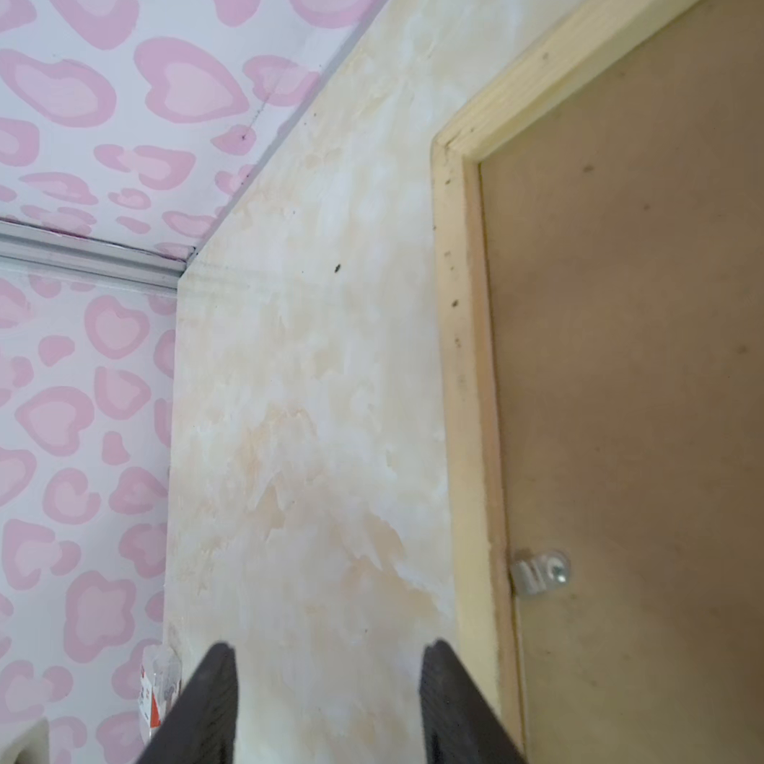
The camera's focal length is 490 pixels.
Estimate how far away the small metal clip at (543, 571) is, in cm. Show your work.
Physical span ≈ 1.5 cm
Edge pixels: (510, 575), (569, 569)
Apparent span = √((569 - 510)² + (575 - 569)²) = 59 px
Depth = focal length × physical span / apparent span = 490 × 1.5 / 59 = 12.5 cm
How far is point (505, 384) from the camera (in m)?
0.139
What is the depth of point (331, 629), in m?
0.225
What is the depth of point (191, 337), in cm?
48.3
